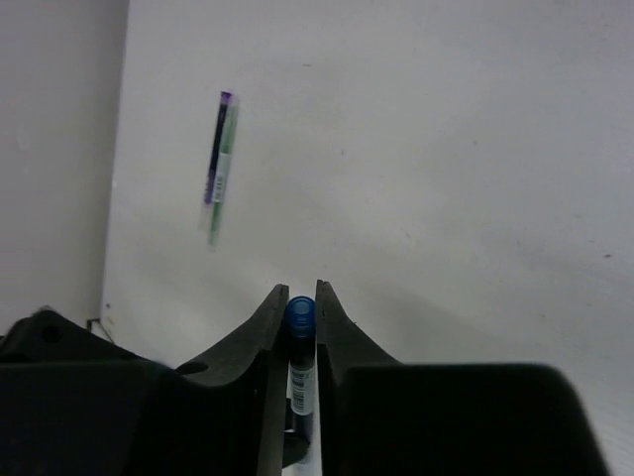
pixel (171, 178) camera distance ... 0.46 metres.
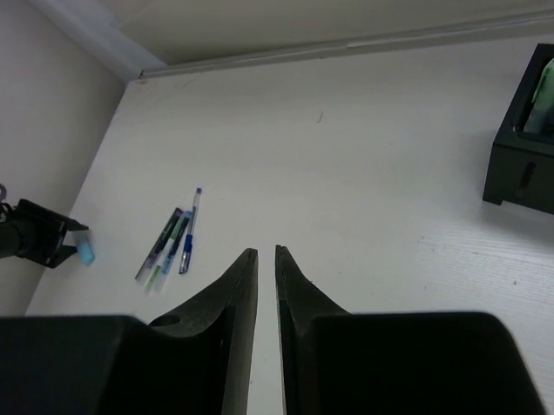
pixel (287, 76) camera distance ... 0.60 metres.
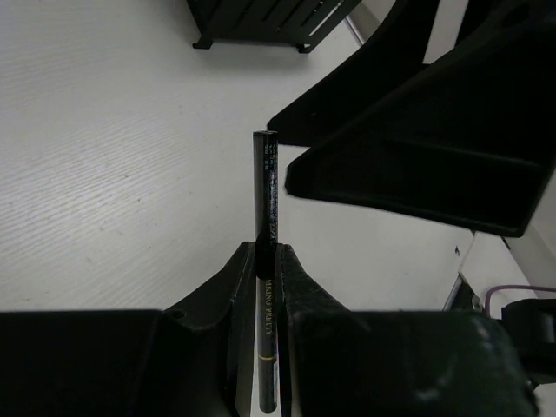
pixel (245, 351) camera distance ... 0.09 metres.
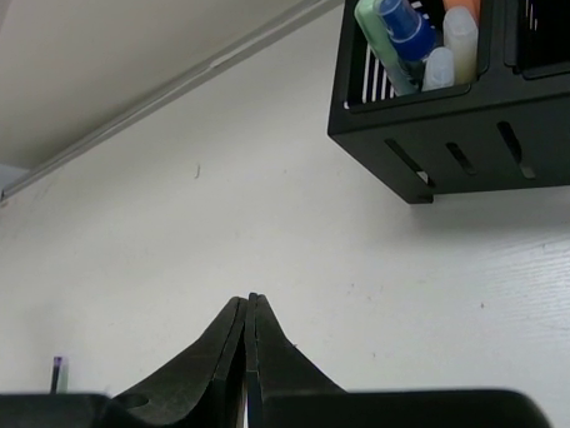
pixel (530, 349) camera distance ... 0.31 metres.
